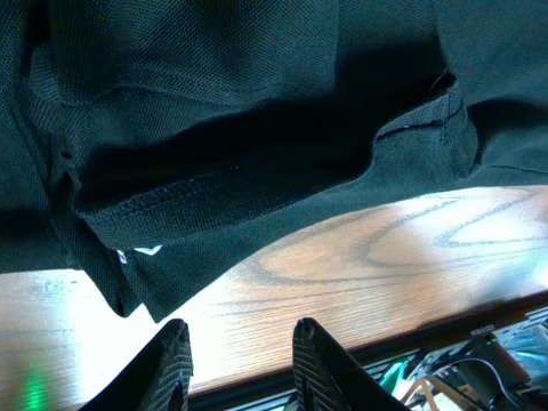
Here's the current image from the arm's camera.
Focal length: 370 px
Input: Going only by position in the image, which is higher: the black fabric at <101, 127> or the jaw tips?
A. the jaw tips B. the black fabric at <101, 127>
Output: B. the black fabric at <101, 127>
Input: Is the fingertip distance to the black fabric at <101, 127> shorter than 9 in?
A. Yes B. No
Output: A. Yes
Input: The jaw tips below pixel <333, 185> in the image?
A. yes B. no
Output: A. yes
